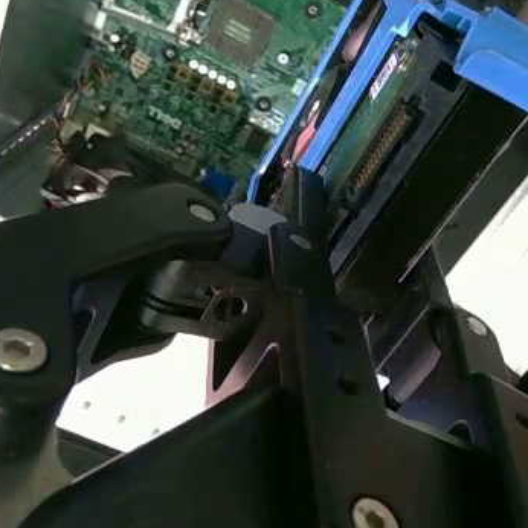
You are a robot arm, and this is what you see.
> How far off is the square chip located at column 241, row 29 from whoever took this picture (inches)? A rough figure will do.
about 16 in
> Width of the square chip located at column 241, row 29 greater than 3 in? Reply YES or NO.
NO
